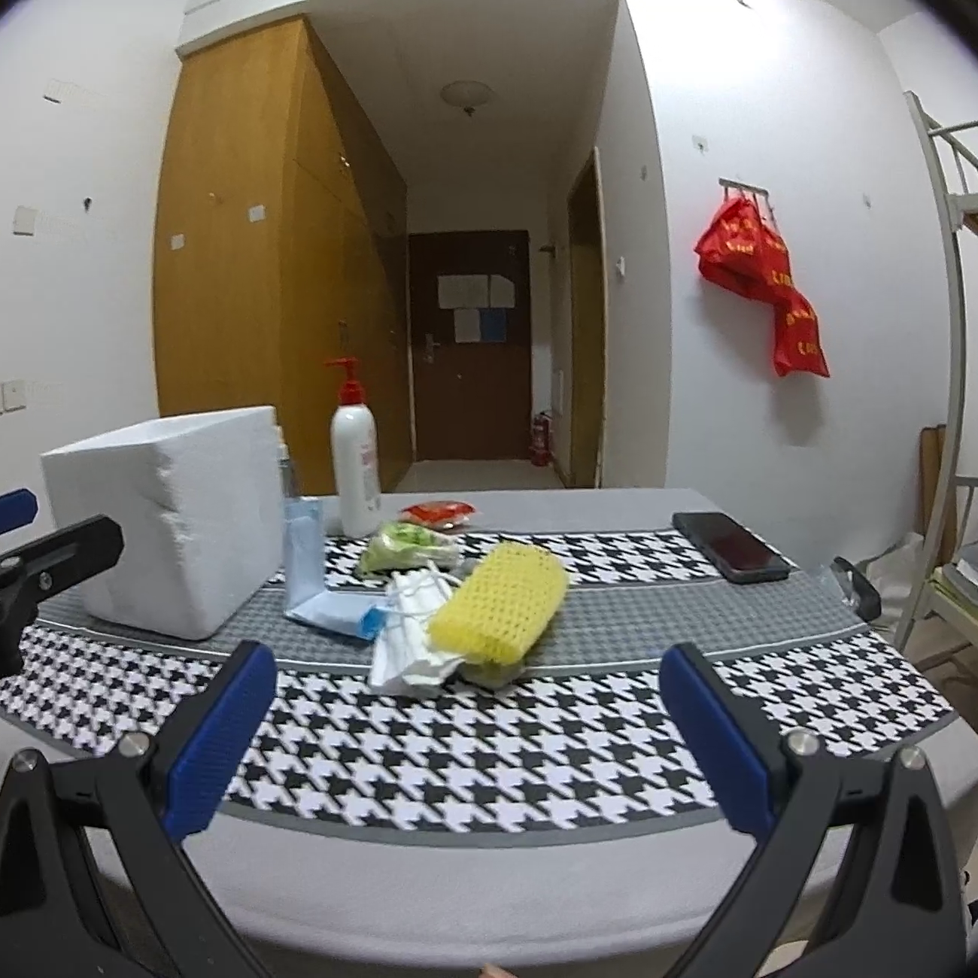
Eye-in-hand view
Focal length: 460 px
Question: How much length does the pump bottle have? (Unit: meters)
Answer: around 0.202 m

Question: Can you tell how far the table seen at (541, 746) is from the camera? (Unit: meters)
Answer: around 0.226 m

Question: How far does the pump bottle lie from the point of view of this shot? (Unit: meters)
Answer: around 0.489 m

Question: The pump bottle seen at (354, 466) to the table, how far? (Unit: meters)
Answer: around 0.356 m

